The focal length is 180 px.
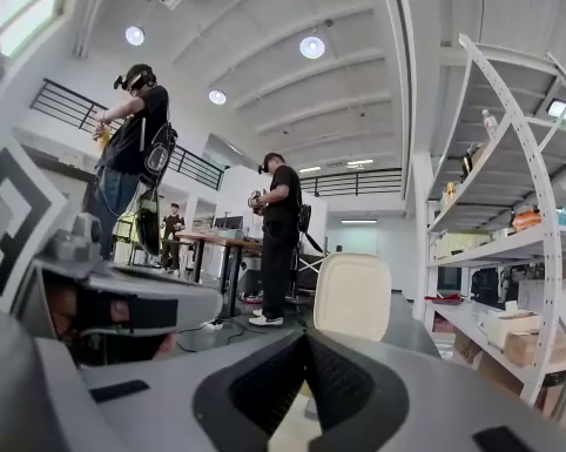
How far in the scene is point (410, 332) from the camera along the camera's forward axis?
1.260 meters

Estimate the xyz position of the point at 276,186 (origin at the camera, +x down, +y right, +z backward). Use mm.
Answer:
(-373, -63, -1654)

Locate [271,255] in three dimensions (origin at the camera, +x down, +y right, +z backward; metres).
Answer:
(0.258, -0.101, -1.555)

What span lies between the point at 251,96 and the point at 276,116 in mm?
1063

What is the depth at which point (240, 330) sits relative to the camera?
4.165 feet

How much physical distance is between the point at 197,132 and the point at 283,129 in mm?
2834

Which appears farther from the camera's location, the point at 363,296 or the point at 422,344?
the point at 422,344

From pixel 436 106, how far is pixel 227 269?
2931 millimetres

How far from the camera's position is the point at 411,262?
3.688 m

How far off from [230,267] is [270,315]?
95.3cm

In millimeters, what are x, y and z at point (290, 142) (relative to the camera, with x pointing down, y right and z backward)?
(-3161, 245, -6476)

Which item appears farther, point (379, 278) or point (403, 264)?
point (403, 264)

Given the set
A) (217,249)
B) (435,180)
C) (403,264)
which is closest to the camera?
(435,180)

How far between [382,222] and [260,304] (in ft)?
12.757

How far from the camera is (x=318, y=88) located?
4438mm

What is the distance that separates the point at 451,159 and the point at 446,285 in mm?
5638

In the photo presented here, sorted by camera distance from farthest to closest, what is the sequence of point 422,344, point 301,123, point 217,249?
point 301,123
point 217,249
point 422,344

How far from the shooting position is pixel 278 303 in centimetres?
149.1

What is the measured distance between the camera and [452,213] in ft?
3.459

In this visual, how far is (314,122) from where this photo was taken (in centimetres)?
540.0

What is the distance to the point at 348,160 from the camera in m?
6.282

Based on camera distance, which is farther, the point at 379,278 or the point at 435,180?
the point at 435,180

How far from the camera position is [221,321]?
1329 millimetres
